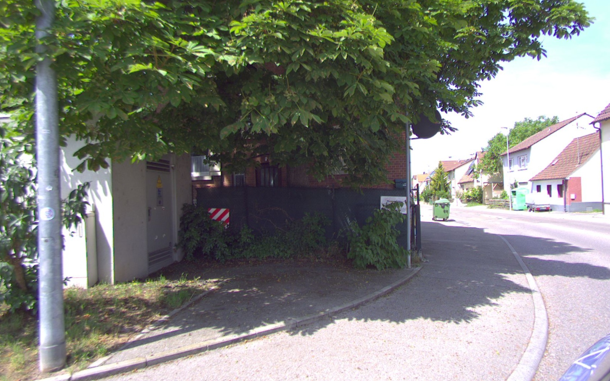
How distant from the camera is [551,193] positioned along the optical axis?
101ft

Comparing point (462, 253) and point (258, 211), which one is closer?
point (258, 211)

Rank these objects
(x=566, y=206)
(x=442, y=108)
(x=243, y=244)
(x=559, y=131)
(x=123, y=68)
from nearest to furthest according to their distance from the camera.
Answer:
(x=123, y=68) → (x=442, y=108) → (x=243, y=244) → (x=566, y=206) → (x=559, y=131)

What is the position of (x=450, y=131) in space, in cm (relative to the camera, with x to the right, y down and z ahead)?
(326, -128, 791)

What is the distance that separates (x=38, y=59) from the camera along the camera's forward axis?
8.44 ft

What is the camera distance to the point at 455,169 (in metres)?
68.1

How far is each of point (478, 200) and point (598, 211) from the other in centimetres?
2418

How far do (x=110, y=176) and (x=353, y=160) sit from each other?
4135mm

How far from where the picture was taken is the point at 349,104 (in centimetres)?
396

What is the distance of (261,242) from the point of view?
26.3 feet

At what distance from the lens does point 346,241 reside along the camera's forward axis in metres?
7.89

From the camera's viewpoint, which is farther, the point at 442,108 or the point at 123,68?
the point at 442,108

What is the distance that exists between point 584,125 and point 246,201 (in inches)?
1251

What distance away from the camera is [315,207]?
803 cm

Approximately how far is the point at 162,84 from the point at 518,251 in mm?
10239

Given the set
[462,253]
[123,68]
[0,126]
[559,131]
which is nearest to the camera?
[123,68]

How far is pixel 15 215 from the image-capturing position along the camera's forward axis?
2853 mm

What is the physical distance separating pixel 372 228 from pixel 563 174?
30509mm

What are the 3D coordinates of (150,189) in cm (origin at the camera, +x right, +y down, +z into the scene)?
(-280, -1, 636)

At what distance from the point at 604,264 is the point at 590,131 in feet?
113

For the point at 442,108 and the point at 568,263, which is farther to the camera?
the point at 568,263

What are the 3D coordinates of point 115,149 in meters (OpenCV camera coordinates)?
(-1.92, -0.40, 3.54)

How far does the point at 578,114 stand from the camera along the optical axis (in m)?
35.6
